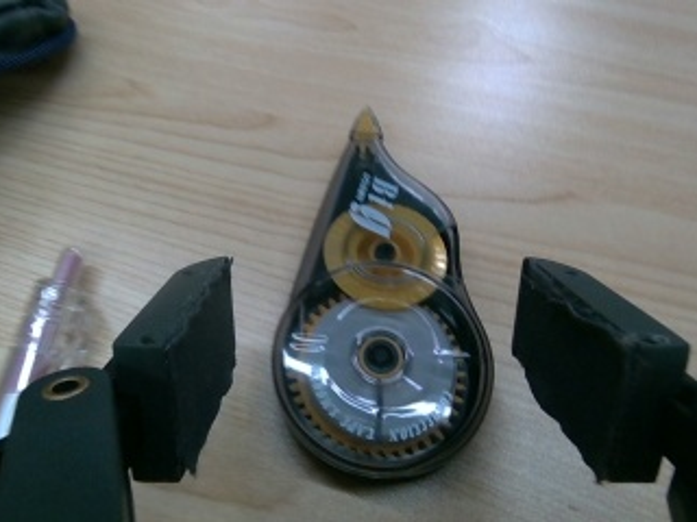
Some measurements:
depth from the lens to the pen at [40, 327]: 11 centimetres
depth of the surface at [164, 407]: 6 centimetres
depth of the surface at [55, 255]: 13 centimetres
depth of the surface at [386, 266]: 10 centimetres
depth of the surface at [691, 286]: 13 centimetres
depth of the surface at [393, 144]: 16 centimetres
